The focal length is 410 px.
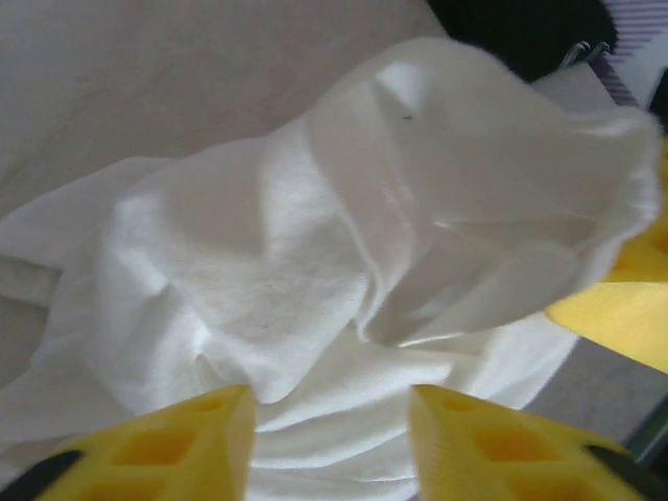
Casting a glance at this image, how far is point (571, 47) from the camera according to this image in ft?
1.57

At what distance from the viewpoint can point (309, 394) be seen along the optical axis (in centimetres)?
12.8

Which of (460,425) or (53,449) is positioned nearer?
(460,425)

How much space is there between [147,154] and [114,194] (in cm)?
4.7

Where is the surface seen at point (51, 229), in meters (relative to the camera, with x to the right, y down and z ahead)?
(-0.164, -0.014, 0.241)

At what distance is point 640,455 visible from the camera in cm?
35.2

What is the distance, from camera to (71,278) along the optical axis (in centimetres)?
22.8

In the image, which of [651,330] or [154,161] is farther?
[154,161]

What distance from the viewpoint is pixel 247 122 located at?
334mm

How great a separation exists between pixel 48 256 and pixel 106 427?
0.10 meters

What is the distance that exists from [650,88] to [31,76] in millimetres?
715

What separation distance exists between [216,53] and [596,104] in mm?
467

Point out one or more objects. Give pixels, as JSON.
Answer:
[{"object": "t-shirt", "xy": [241, 271]}]

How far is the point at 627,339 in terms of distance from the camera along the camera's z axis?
9.9 cm

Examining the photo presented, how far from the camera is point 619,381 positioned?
14.75 inches

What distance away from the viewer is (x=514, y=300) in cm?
9.7

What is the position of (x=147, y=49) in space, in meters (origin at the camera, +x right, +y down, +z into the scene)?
(-0.145, -0.162, 0.326)

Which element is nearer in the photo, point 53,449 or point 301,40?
point 53,449
